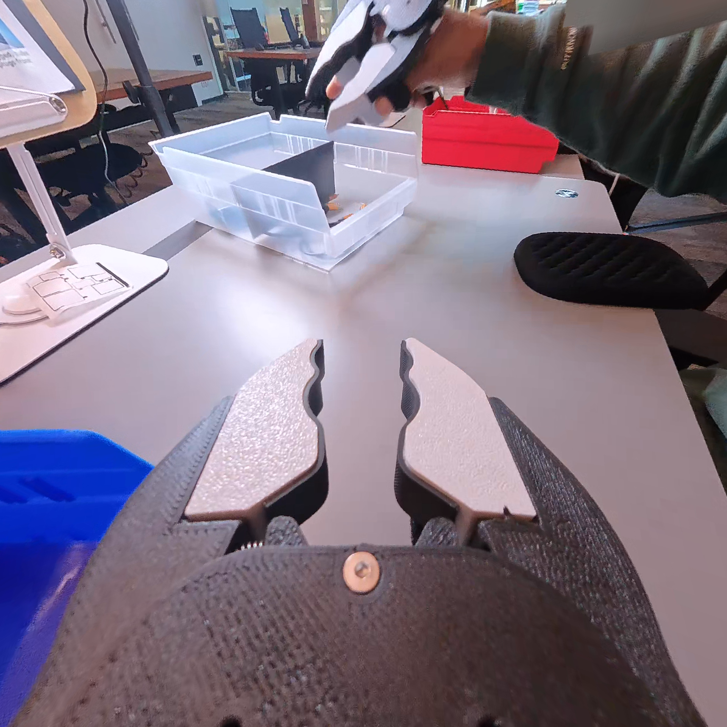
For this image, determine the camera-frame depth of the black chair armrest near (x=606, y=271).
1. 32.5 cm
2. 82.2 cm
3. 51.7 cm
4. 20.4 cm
1
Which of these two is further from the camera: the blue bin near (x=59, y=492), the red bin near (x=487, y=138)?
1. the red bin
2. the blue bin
1
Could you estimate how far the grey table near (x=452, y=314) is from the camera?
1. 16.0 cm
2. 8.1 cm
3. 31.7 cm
3
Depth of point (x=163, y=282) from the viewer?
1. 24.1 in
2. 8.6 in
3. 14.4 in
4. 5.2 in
3
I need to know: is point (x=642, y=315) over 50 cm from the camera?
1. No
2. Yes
1
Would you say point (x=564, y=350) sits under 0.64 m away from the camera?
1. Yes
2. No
1
